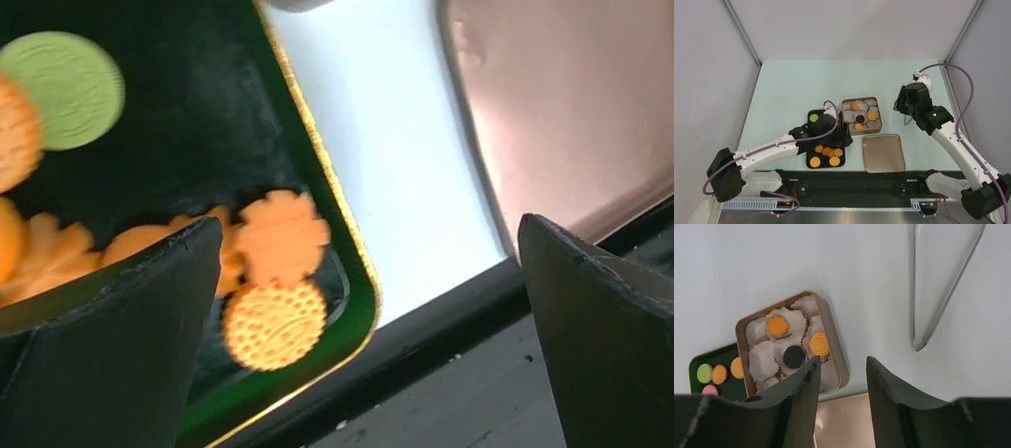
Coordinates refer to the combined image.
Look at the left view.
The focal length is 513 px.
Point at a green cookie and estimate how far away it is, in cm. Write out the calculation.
Pixel: (62, 89)
Endpoints: (36, 33), (99, 137)
Span in pixels = sqrt((99 - 36)**2 + (137 - 33)**2) = 122 px
True span ~ 4.4 cm
Depth = focal length * true span / span in pixels = 513 * 4.4 / 122 = 18.5 cm
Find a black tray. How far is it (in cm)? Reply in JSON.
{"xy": [187, 47], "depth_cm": 21.9}
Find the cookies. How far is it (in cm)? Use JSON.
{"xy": [280, 234], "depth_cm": 23.2}
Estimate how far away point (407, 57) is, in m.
0.265
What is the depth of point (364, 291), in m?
0.258
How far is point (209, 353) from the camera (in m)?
0.243
